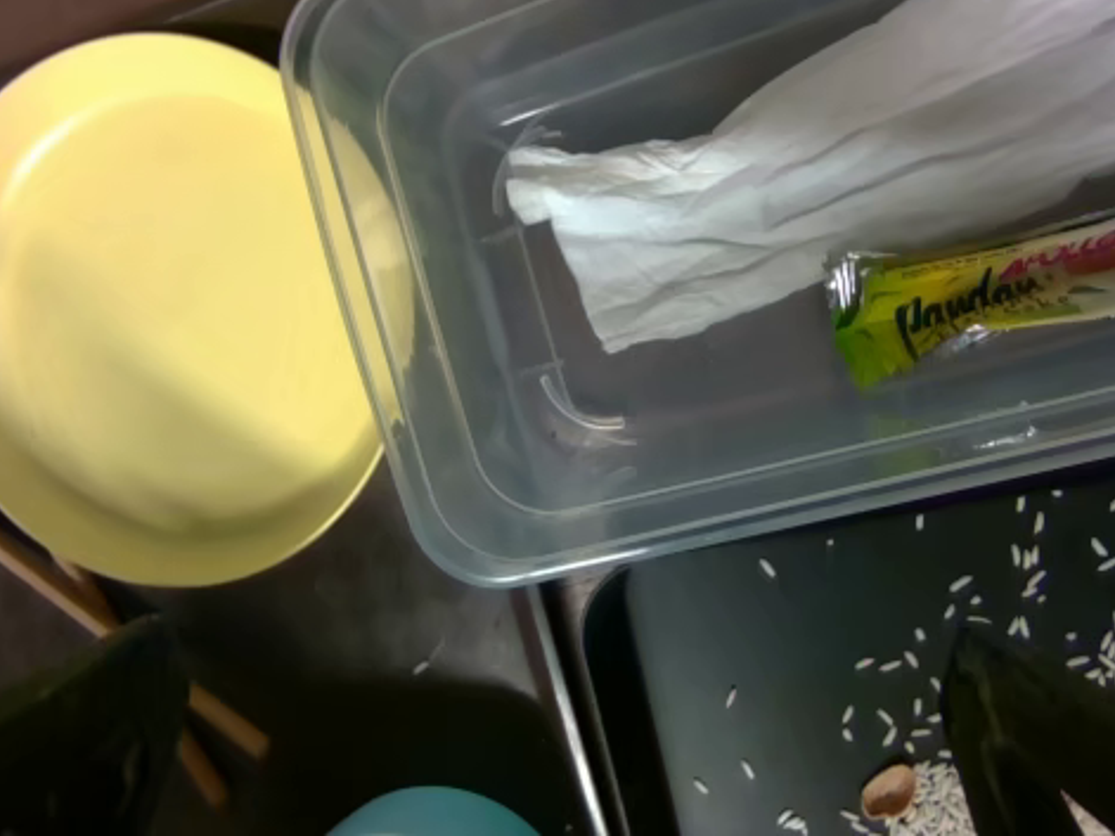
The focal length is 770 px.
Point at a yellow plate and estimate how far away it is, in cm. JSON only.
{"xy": [143, 375], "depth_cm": 28.3}
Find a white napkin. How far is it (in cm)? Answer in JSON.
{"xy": [1016, 88], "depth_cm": 21.1}
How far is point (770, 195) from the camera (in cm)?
22.3
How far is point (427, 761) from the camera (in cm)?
28.1
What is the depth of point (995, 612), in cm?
24.4
